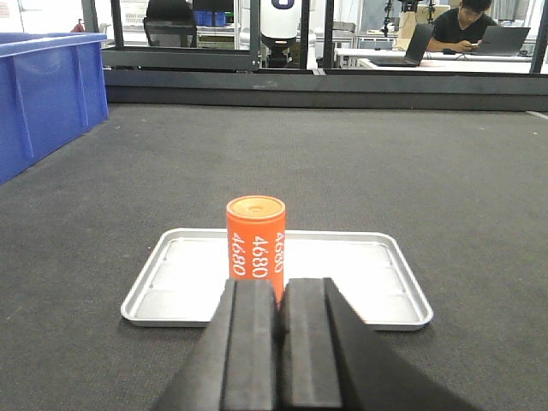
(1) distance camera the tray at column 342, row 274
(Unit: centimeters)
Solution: 38.1 cm
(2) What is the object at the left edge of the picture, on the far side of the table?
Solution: It is a blue plastic bin.
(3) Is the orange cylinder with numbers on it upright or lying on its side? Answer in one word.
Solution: Upright
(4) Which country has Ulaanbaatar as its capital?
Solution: Ulaanbaatar is the capital of Mongolia.
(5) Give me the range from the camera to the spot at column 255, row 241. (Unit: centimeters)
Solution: 28.3 cm
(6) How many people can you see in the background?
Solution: Just one person
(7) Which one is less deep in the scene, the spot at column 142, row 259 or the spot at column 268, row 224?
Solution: the spot at column 268, row 224
